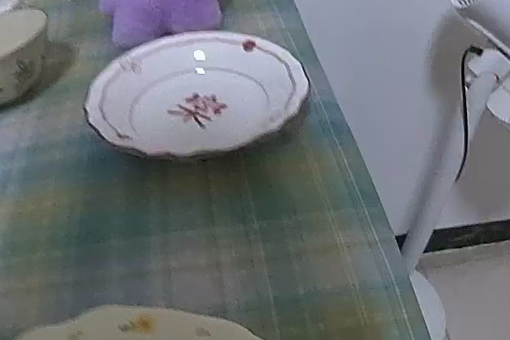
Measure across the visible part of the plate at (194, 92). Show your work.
Physical span ≈ 17.4 cm
Edge pixels: (86, 115), (305, 74)
Apparent span = √((305 - 86)² + (115 - 74)²) = 223 px
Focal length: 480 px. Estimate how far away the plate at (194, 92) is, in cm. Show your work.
Depth = focal length · physical span / apparent span = 480 · 17.4 / 223 = 37.5 cm
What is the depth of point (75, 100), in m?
0.418
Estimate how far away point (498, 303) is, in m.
1.031
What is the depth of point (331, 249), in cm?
28.8
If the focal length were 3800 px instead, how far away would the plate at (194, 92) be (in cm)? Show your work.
Depth = focal length · physical span / apparent span = 3800 · 17.4 / 223 = 296.5 cm
